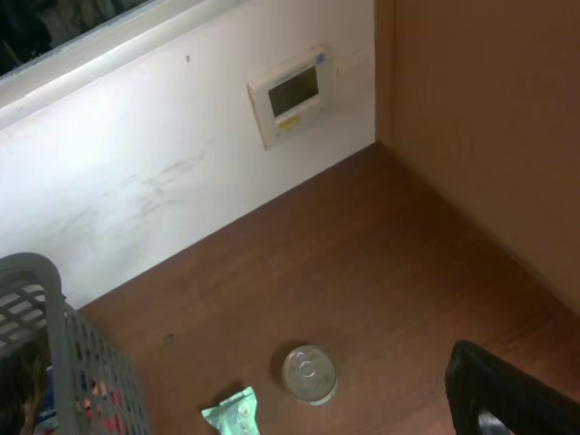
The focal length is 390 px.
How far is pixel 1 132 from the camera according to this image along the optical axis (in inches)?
16.17

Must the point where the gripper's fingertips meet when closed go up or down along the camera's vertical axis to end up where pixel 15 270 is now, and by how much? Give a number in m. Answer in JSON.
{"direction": "down", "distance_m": 0.025}

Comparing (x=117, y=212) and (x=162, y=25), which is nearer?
(x=162, y=25)

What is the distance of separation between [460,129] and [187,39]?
391 millimetres

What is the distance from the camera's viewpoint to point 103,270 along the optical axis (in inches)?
25.59

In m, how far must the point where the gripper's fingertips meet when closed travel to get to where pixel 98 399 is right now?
0.371

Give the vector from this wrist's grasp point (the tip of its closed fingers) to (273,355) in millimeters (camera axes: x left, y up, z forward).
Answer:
(15, -174, 497)

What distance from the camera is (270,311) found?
24.89 inches

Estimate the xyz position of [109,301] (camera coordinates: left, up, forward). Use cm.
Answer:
(32.9, -15.3, 68.3)

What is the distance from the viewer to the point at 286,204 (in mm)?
747

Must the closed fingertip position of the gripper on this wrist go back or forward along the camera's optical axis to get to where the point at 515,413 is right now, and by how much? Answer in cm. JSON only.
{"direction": "back", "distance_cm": 1.9}

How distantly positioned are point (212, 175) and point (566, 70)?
45.8 cm

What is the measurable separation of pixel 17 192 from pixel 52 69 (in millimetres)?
173

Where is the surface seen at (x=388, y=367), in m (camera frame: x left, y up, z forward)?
(-0.136, -0.210, 0.562)

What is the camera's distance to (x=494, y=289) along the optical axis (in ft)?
1.983

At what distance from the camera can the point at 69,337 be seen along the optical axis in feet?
1.189

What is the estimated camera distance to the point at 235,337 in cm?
61.4

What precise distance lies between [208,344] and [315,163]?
376 mm

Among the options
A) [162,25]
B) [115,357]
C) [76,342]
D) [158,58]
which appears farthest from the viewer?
[115,357]

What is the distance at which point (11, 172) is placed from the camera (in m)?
0.448

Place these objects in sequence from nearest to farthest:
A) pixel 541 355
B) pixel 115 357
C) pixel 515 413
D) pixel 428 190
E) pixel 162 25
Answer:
pixel 515 413 < pixel 162 25 < pixel 115 357 < pixel 541 355 < pixel 428 190

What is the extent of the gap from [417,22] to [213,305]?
51.6cm

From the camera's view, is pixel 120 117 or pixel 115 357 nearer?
pixel 120 117

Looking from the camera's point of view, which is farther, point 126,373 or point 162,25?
point 126,373

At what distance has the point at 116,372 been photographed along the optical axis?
1.598 feet

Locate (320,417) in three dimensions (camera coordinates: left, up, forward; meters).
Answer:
(-0.041, -0.271, 0.537)

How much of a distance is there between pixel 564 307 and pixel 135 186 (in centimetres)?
62.9
